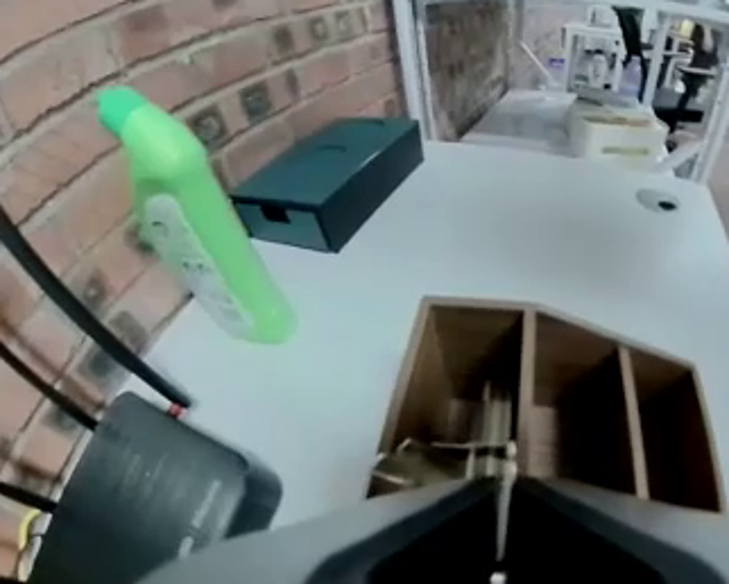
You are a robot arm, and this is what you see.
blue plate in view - 0
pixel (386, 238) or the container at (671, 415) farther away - pixel (386, 238)
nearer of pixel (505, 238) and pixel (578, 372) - pixel (578, 372)
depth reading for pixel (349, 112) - 56.9 centimeters
